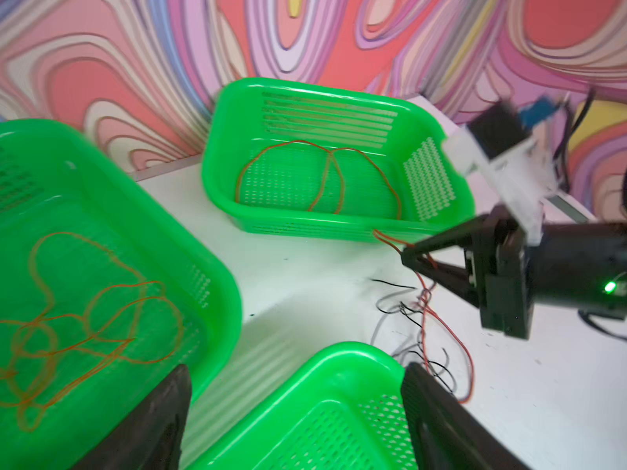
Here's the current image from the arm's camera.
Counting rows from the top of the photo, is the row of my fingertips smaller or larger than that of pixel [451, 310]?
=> larger
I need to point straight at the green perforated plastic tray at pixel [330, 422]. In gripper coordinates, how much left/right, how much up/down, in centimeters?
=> 3.8 centimeters right; 21.9 centimeters down
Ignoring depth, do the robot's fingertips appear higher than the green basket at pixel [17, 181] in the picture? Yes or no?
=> no
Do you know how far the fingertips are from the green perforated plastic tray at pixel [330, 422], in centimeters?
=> around 24.8 centimeters
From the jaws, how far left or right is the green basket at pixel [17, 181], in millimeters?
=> 351 millimeters left
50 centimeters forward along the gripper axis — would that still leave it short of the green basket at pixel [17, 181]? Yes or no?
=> no
